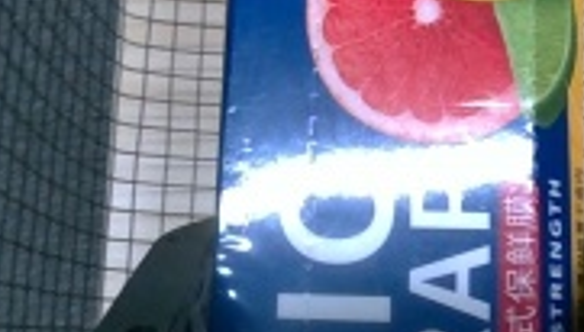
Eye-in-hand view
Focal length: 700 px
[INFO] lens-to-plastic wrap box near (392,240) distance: 0.086 m
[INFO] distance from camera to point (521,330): 0.083 m
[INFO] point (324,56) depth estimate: 0.092 m
